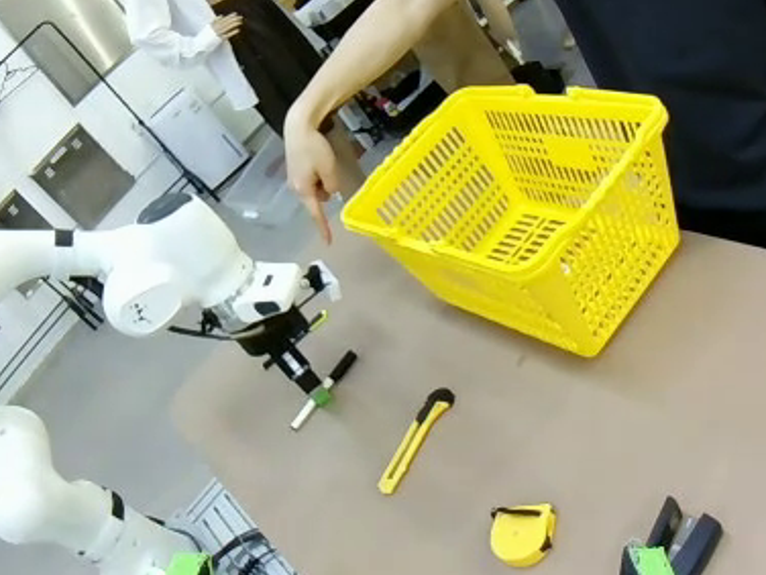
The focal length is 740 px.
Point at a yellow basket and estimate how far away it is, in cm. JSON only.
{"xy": [524, 200], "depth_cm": 101.2}
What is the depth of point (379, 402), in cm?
94.6
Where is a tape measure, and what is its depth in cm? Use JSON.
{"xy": [520, 527], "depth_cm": 68.3}
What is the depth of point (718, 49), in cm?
76.6
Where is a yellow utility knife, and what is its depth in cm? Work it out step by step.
Position in the image: (439, 402)
Edges: (380, 490), (447, 390)
Size in pixels = sqrt((447 - 380)**2 + (490 - 390)**2) = 120 px
True size ~ 14.2 cm
Distance = focal length * true size / size in pixels = 740 * 14.2 / 120 = 87.6 cm
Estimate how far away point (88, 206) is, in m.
4.192
